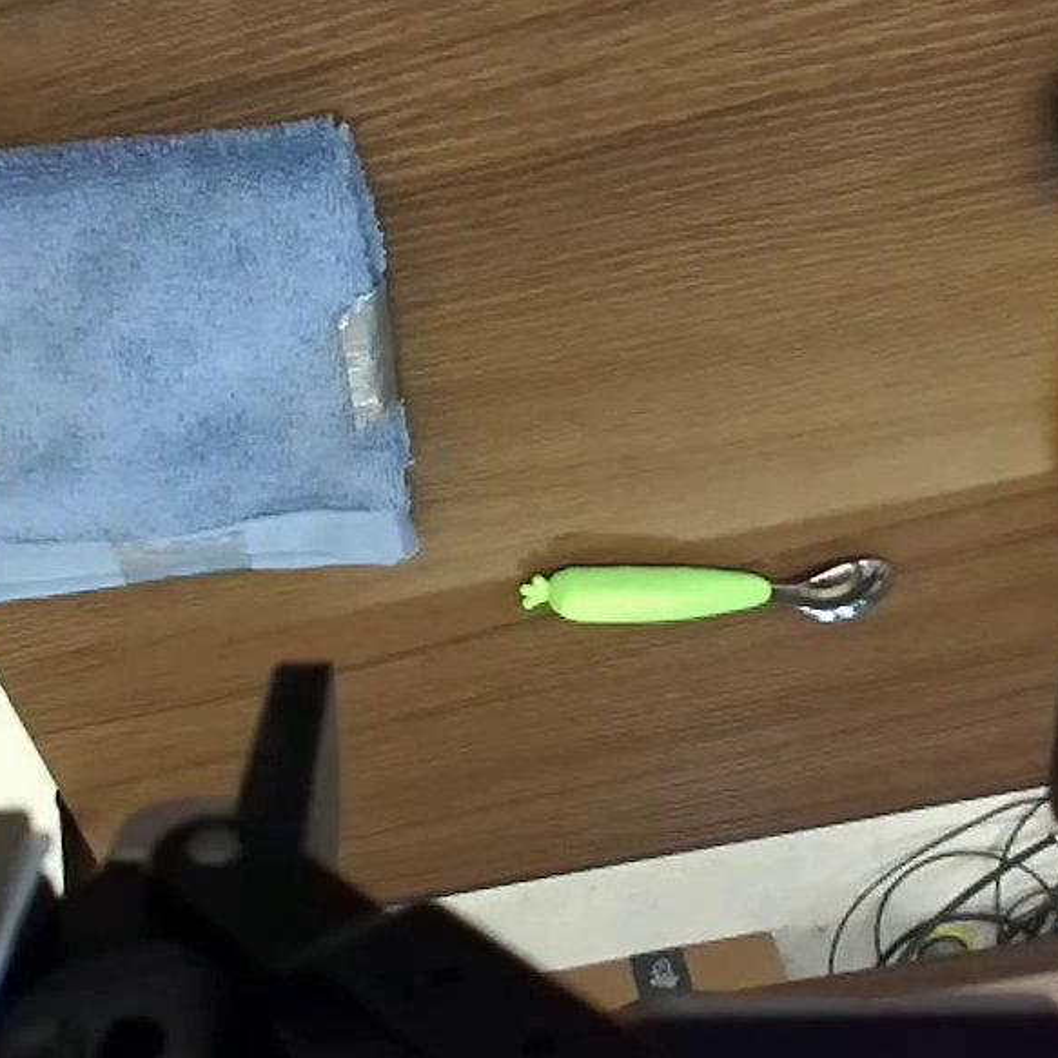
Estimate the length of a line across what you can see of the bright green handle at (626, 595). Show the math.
True span ~ 10.1 cm
Edges: (521, 595), (770, 595)
Span in the image = 770 - 521 = 249 px
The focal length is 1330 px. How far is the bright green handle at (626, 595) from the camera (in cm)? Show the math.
Depth = focal length * true span / span in the image = 1330 * 10.1 / 249 = 53.9 cm
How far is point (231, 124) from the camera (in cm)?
43.6
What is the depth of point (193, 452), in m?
0.483
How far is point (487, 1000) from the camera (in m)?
0.088
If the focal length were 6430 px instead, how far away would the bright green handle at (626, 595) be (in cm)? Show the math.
Depth = focal length * true span / span in the image = 6430 * 10.1 / 249 = 260.8 cm
